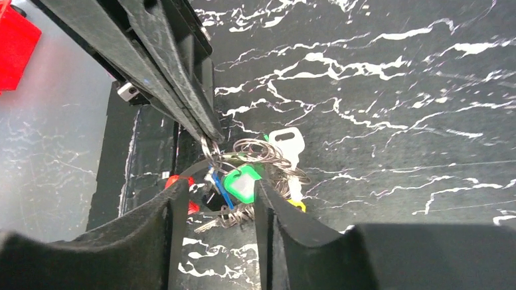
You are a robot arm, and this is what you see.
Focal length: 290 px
Measured at the fingertips, my distance to the green-tagged key at (233, 180) is 24 millimeters.
